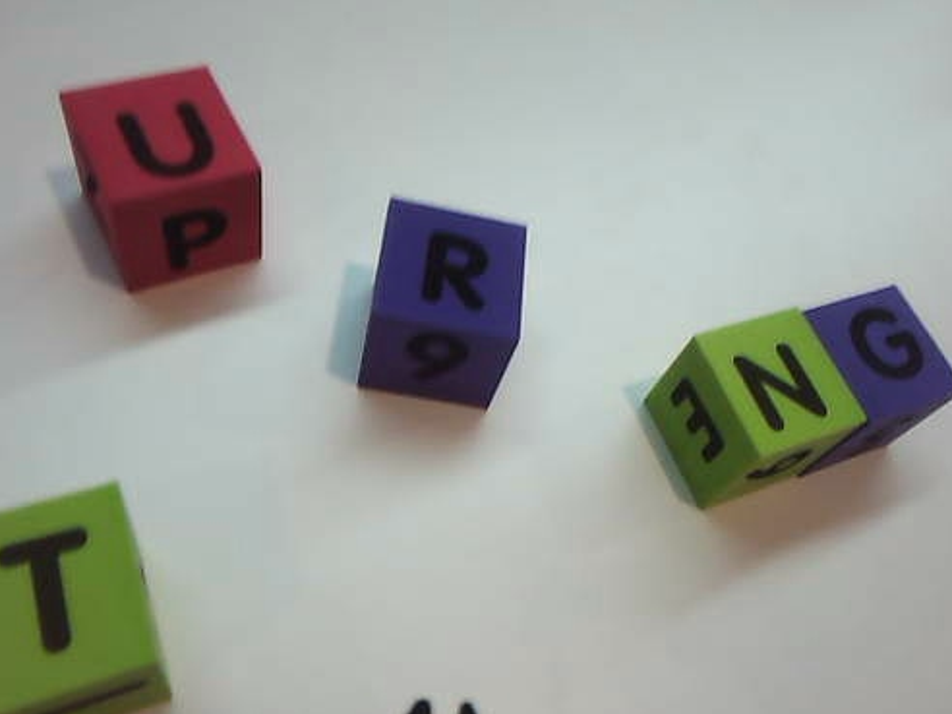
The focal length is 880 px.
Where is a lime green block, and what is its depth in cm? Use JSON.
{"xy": [39, 635], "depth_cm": 21.8}
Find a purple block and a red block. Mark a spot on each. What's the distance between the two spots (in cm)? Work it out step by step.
Purple block: at (447, 287), depth ≈ 30.0 cm
Red block: at (169, 171), depth ≈ 29.5 cm
Offset in the image plane ≈ 10.0 cm
Depth offset = 30.0 − 29.5 = 0.5 cm
Total distance = √(offset in the image plane² + depth offset²) = √(10.0² + 0.5²) = 10.0 cm
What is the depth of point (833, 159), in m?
0.46
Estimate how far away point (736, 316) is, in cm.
39.4
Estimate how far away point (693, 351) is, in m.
0.32
